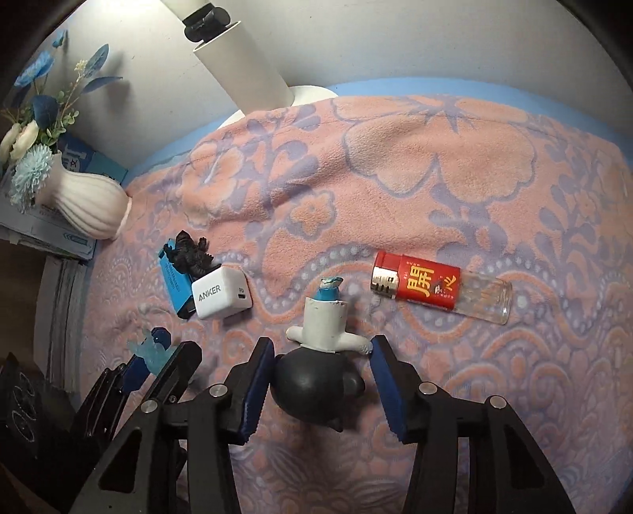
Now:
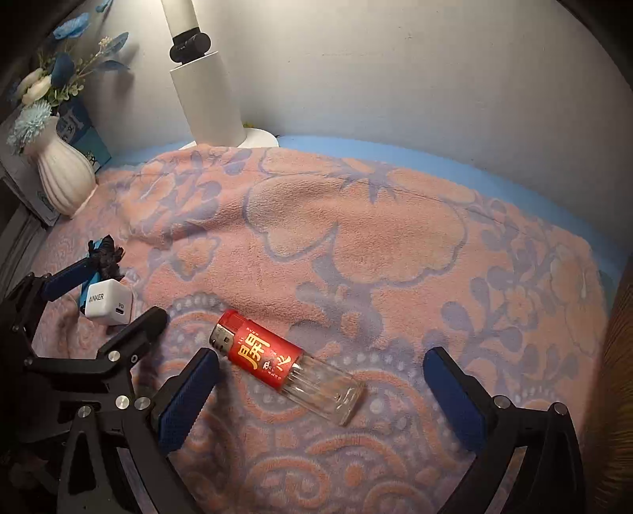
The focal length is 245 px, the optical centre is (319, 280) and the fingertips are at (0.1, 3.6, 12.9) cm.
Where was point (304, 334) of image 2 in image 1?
[449, 255]
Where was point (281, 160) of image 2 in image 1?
[354, 107]
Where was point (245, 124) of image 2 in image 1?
[287, 84]
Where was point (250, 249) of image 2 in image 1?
[369, 193]
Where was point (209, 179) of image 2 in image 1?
[285, 140]
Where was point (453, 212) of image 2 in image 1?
[519, 132]
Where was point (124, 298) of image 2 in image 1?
[240, 282]
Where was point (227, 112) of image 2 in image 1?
[269, 76]
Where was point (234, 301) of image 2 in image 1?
[378, 243]
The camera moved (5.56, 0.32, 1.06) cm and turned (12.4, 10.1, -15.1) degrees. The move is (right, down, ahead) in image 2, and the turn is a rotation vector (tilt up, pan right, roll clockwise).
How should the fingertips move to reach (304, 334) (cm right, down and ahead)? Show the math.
Same point in image 1: (449, 255)
Lens distortion: too large to triangulate
Depth by eye ≈ 11.8 cm
Right of the camera = (x − centre x) × depth / focal length = (304 − 319) × 11.8 / 245 = -0.7 cm
Down from the camera = (y − centre y) × depth / focal length = (334 − 280) × 11.8 / 245 = 2.6 cm
Offset = (right, down, depth) − fingertips = (-0.7, 2.6, 11.8) − (0.1, 3.6, 12.9) = (-0.8, -1.0, -1.1) cm
Would closing now pinch that exact spot? maybe
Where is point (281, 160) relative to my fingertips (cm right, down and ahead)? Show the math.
Same point in image 1: (354, 107)
Lens distortion: too large to triangulate
Depth by eye ≈ 17.0 cm
Right of the camera ≈ -2.9 cm
Down from the camera ≈ -9.2 cm
Offset = (right, down, depth) − fingertips = (-2.9, -9.2, 17.0) − (0.1, 3.6, 12.9) = (-3.0, -12.8, 4.1) cm
Would closing now pinch that exact spot? no
